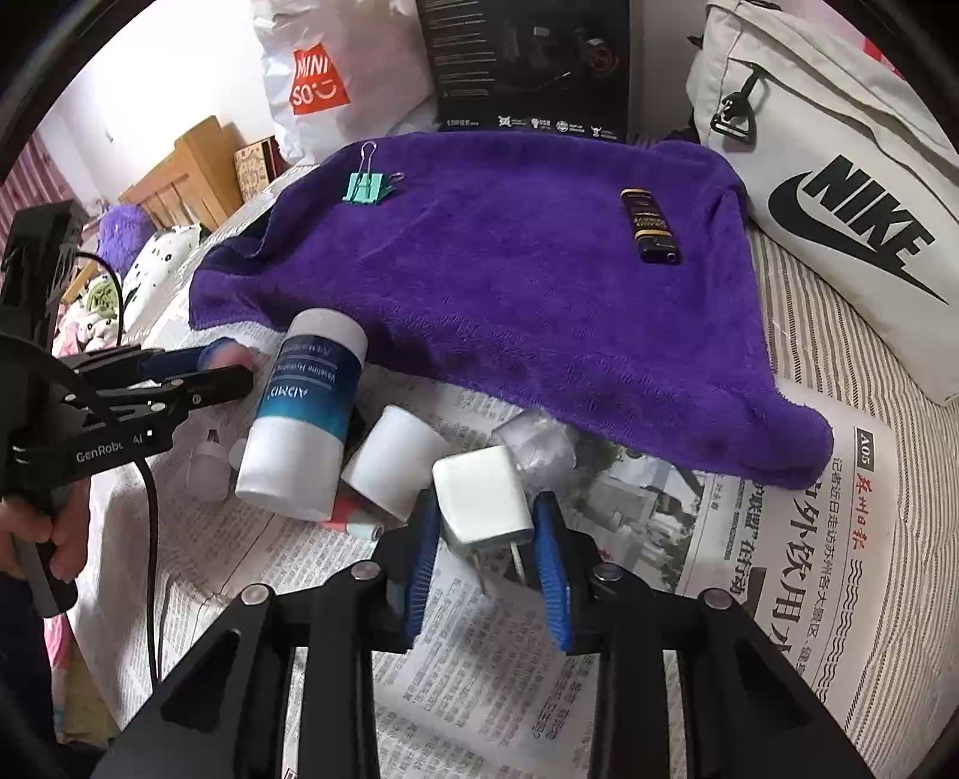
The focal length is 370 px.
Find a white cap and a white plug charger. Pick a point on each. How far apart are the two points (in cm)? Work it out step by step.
White cap: pixel (396, 462), depth ≈ 11.7 cm
White plug charger: pixel (480, 498), depth ≈ 10.7 cm
Difference in the image plane ≈ 2.9 cm
Depth difference = 11.7 - 10.7 = 1.0 cm
Straight-line distance = sqrt(difference in the image plane^2 + depth difference^2) = sqrt(2.9^2 + 1.0^2) = 3.1 cm
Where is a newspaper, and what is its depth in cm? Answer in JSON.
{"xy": [780, 570], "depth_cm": 9.8}
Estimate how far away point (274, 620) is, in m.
0.061
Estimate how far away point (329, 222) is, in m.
0.252
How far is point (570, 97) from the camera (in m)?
0.253
